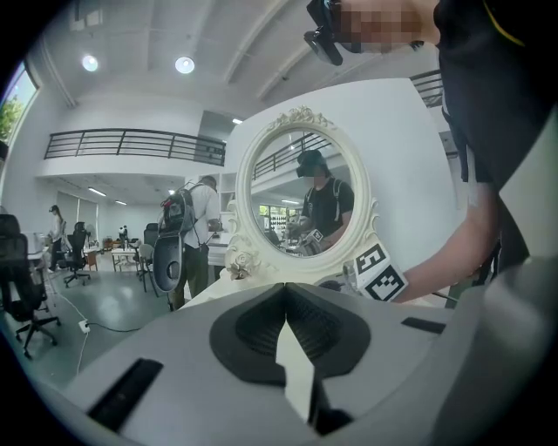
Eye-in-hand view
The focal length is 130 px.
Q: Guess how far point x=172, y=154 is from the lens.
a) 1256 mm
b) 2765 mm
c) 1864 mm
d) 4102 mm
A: b
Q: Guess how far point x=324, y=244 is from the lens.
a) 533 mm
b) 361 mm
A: a
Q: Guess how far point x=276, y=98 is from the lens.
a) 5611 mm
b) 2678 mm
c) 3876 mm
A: c
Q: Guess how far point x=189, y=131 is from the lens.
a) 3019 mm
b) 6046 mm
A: a
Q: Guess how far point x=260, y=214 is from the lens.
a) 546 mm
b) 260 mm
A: a
